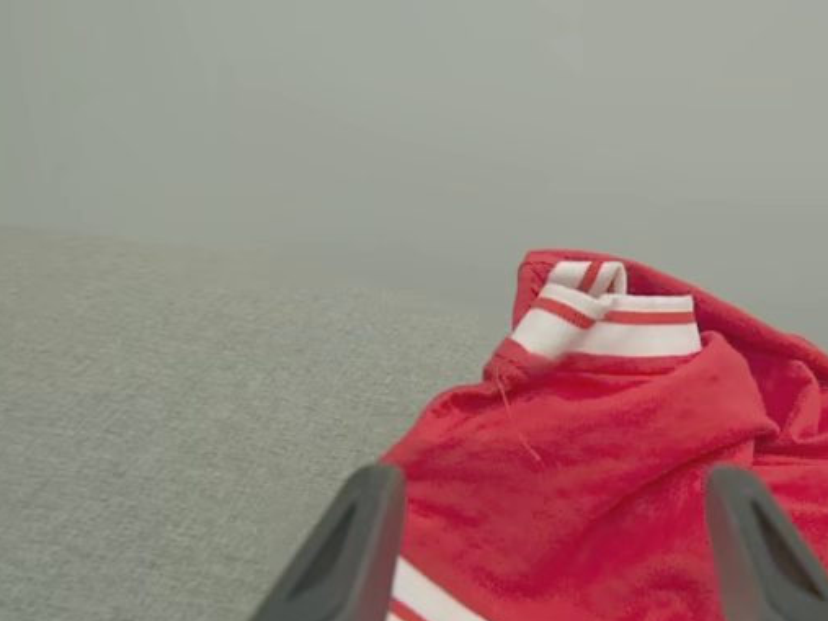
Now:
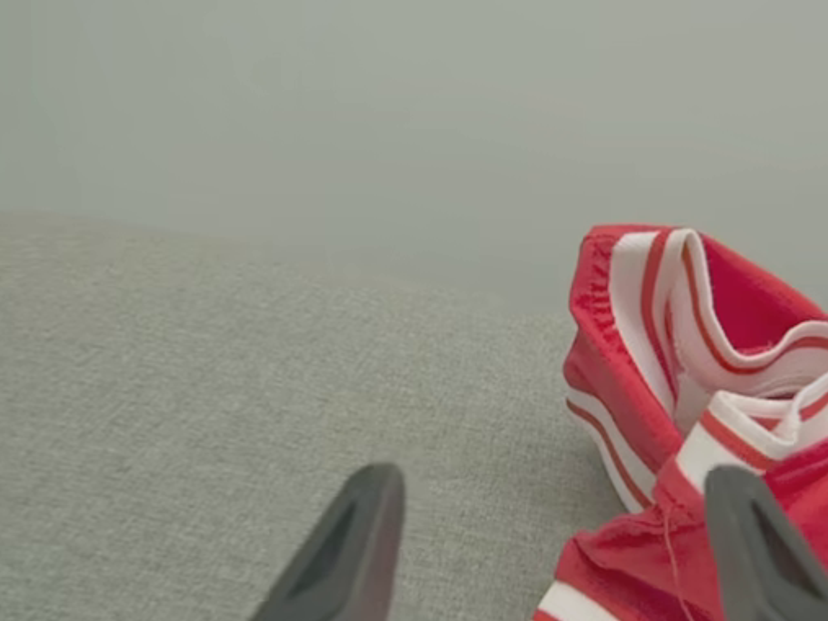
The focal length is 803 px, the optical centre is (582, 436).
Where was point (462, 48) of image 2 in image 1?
[443, 66]
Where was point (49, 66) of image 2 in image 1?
[36, 83]
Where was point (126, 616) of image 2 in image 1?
[124, 611]
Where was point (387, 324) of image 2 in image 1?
[370, 335]
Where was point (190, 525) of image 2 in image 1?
[183, 526]
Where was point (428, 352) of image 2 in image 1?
[409, 361]
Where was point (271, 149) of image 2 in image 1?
[256, 164]
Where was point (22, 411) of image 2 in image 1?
[20, 419]
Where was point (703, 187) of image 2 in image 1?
[678, 200]
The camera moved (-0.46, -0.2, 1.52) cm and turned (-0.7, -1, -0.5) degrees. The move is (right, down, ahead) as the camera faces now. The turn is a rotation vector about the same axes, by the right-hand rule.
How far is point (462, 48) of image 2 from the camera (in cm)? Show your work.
In image 1: (443, 66)
Lens distortion: small
Without the rotation = (443, 66) rotated by (0.7, 1, 0.5) degrees = (460, 54)
Shift in y = 54 − 48 = 6 px, too small to triangulate
Estimated depth ≈ 59.0 cm
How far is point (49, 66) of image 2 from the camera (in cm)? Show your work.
In image 1: (36, 83)
Lens distortion: too large to triangulate
Estimated depth ≈ 64.1 cm
